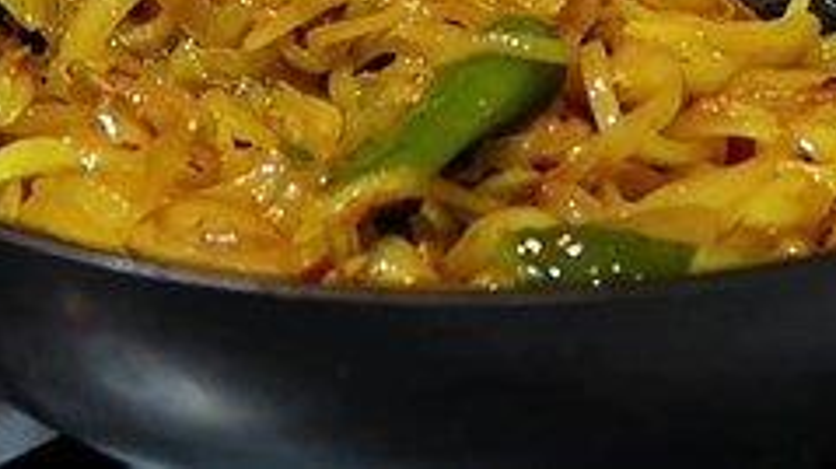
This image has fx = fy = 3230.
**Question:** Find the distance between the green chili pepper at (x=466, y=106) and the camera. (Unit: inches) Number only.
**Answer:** 22.3

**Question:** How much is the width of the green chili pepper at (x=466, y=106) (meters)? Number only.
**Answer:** 0.014

